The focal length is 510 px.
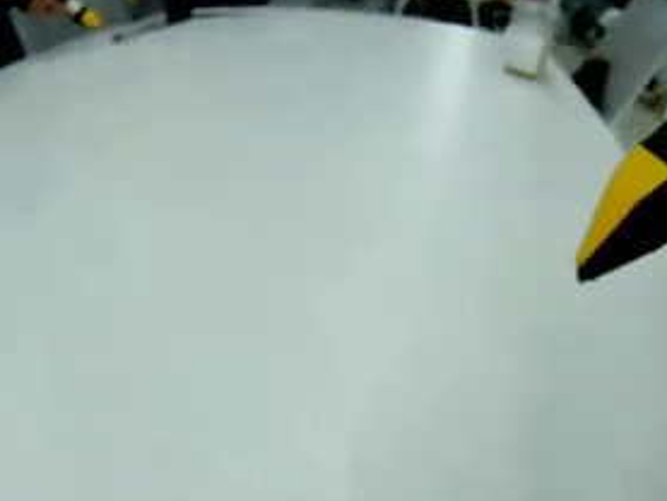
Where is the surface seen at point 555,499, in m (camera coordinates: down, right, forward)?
(0.095, 0.089, 0.171)

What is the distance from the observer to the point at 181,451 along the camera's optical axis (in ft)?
0.60

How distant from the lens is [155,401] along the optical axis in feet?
0.67

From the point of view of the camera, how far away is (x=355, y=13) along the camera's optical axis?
4.604 ft

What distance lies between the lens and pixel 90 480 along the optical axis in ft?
0.55

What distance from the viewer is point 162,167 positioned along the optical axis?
0.41 metres

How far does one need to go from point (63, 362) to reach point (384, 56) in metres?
0.76

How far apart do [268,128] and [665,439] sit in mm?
415

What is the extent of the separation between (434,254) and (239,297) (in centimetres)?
12.2

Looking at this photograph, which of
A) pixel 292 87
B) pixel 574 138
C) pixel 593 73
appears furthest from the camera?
pixel 593 73

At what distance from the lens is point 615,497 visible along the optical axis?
0.17m

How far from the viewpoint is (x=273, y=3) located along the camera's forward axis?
2.08 metres

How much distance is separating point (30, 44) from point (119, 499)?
1256mm

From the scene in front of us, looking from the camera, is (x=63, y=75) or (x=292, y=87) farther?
(x=63, y=75)

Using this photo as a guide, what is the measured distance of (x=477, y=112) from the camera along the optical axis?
59.3cm

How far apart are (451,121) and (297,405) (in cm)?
42.4

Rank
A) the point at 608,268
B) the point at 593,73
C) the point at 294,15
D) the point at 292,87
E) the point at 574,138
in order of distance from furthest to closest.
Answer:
the point at 294,15
the point at 593,73
the point at 292,87
the point at 574,138
the point at 608,268

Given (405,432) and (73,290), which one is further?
(73,290)

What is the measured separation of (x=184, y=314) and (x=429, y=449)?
139 millimetres

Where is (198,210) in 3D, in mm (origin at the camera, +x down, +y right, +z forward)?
(-29, -91, 342)

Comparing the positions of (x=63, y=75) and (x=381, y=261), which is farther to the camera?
(x=63, y=75)

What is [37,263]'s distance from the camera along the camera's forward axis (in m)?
0.29

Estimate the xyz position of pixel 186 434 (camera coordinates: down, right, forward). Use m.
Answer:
(0.072, -0.060, 0.190)
